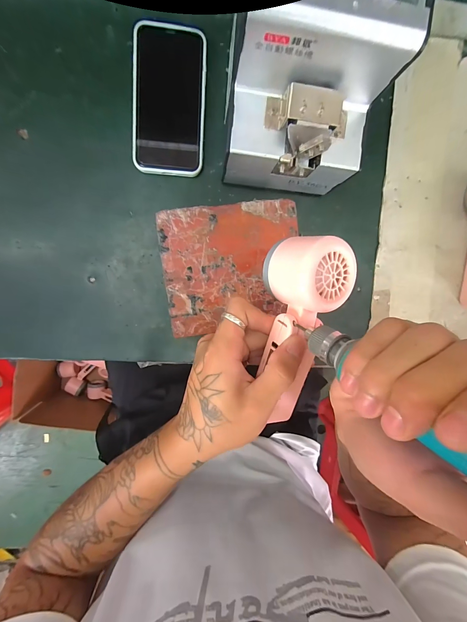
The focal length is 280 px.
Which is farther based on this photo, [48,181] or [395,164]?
[395,164]

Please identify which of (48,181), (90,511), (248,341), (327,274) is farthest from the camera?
(48,181)

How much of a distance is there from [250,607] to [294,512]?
0.106 m

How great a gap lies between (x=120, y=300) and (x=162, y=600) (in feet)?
0.902

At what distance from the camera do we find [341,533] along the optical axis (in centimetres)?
28.3

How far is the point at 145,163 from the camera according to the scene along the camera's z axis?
30.6 cm

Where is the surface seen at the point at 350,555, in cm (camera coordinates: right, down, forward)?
(10.8, 22.6, 25.8)

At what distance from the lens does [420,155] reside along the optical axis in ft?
1.140

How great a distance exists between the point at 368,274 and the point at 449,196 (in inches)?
5.77

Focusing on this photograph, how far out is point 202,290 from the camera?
29.3 cm

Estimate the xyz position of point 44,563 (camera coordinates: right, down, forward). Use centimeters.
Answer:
(-18.0, 24.1, 26.5)

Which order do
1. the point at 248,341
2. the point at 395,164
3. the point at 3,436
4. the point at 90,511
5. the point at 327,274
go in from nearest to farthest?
the point at 327,274, the point at 248,341, the point at 90,511, the point at 395,164, the point at 3,436

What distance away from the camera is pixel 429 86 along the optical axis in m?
0.338

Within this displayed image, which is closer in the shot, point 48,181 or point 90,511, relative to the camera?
point 90,511

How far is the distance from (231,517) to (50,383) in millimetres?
900

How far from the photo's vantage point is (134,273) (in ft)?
1.078

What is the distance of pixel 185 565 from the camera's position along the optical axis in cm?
23.5

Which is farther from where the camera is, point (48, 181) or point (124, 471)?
point (48, 181)

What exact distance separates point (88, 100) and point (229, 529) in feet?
1.531

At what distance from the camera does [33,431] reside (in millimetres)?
1023

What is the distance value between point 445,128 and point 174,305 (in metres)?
0.399

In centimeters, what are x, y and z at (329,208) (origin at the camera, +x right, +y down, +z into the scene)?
(11.8, -12.6, 34.1)

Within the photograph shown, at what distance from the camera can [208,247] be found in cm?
29.0
